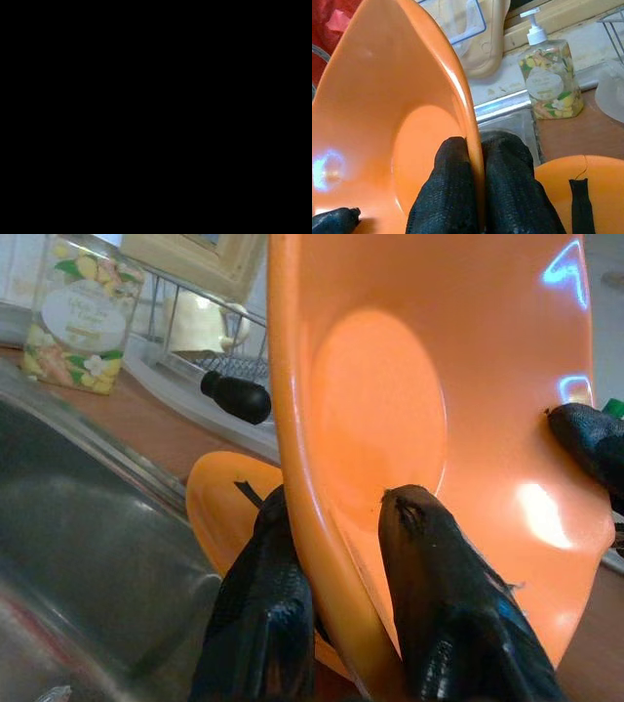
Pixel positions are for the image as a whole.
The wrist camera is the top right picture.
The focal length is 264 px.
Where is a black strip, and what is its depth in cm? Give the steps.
Position in the image: (583, 217)
Endpoints: (572, 223), (593, 219)
Apparent size = √((593 - 572)² + (223 - 219)²) = 21 px
True size ≈ 1.8 cm
Distance from the camera = focal length × true size / apparent size = 264 × 1.8 / 21 = 22.6 cm
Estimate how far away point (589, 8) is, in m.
0.48
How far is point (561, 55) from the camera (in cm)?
40.2
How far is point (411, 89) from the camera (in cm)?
18.0
